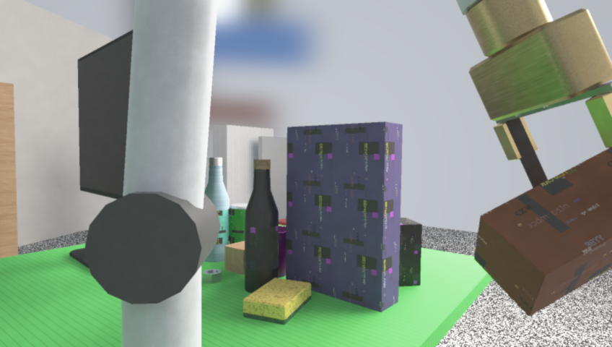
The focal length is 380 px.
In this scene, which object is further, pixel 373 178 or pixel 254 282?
pixel 254 282

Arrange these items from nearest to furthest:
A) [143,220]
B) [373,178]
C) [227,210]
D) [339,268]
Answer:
1. [143,220]
2. [373,178]
3. [339,268]
4. [227,210]

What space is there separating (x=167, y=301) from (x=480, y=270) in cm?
70.2

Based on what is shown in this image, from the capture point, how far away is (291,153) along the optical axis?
2.274 ft

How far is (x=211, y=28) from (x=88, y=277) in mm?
626

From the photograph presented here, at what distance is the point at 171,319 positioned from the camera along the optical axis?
0.971ft

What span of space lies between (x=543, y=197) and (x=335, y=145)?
1.126 feet

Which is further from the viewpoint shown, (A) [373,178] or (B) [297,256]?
(B) [297,256]

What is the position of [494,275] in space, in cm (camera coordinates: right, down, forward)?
(17.5, 9.5, 35.2)

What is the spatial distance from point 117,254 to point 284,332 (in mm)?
304

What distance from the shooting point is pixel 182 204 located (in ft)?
0.927

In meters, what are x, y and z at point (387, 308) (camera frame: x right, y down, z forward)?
(0.129, 0.212, 0.595)

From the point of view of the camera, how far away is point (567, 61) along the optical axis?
0.287 meters

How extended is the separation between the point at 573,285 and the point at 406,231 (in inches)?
14.56

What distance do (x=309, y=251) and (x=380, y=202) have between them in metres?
0.173

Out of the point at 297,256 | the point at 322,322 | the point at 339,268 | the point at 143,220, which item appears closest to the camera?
the point at 143,220

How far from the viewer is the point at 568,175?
341mm

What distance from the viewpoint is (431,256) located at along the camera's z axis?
2.964 feet

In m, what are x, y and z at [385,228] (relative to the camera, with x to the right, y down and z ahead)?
(0.122, 0.084, 0.579)

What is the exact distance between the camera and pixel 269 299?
0.555 meters

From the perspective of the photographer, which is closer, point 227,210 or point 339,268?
point 339,268

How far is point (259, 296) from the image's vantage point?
0.566 m

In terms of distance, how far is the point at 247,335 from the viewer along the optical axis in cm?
50.2
